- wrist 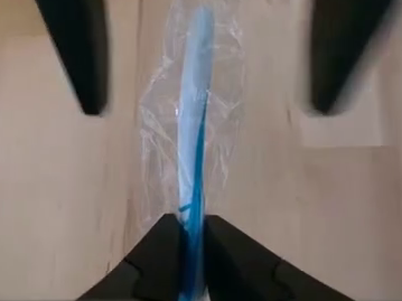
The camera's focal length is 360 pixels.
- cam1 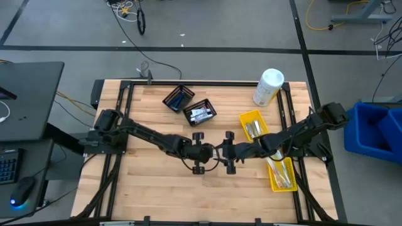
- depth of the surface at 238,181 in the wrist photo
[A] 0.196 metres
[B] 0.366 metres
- [A]
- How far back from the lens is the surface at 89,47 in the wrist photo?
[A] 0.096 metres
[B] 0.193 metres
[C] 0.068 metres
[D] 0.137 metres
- [C]
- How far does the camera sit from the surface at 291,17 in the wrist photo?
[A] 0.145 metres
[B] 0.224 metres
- [B]
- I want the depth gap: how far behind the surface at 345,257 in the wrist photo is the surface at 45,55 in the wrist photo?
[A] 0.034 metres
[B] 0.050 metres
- [B]
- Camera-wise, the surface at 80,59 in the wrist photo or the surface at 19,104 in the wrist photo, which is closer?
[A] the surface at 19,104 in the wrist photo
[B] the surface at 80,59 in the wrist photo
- [B]
